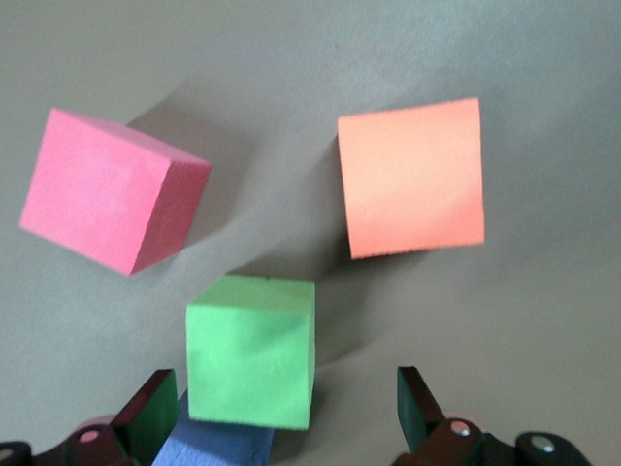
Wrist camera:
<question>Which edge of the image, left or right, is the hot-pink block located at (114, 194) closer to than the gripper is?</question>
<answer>left</answer>
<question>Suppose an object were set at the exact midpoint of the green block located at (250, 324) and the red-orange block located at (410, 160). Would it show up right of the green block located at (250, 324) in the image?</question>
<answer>yes</answer>
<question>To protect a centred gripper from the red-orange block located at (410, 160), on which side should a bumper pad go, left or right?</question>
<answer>right</answer>
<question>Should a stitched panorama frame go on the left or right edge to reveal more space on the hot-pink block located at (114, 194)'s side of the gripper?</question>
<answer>left</answer>
